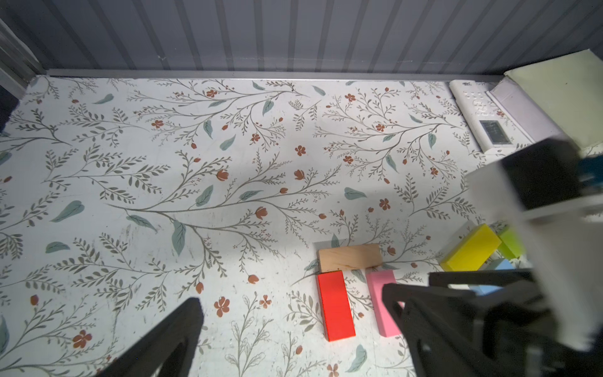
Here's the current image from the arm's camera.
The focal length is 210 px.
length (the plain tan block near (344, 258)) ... 7.5 centimeters.
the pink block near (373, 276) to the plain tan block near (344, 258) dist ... 3.8 centimeters.
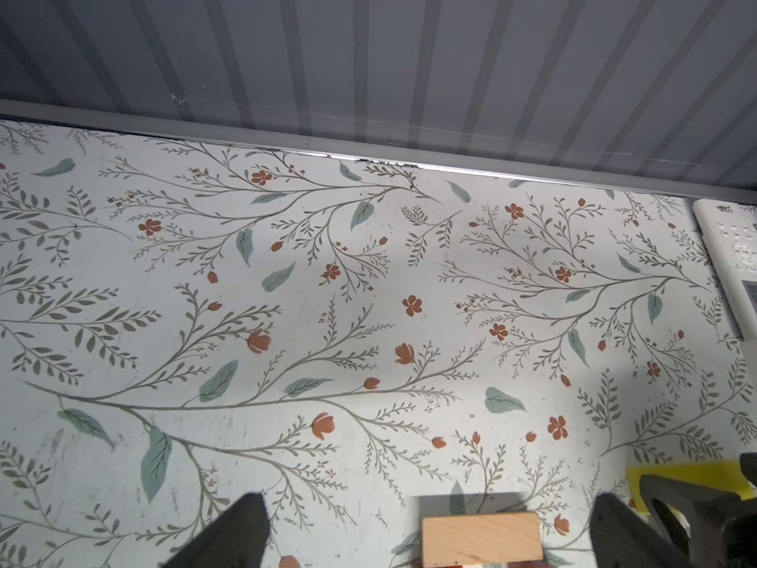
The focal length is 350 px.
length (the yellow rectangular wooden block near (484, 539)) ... 7.4 centimeters.
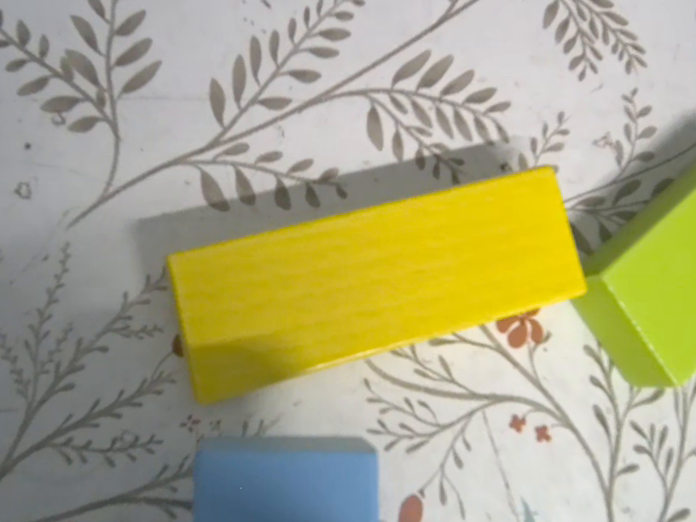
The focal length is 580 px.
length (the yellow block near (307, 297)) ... 8.8 centimeters.
